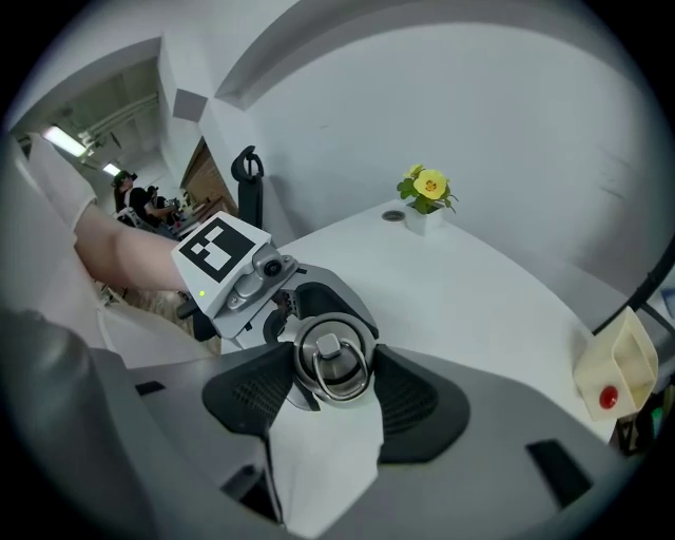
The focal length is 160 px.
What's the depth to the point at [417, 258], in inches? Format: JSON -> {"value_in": 12.2}
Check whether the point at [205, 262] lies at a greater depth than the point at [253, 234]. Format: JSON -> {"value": false}
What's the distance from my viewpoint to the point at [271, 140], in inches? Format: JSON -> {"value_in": 29.1}
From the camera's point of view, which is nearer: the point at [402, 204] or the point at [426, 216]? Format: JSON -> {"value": "point at [426, 216]"}
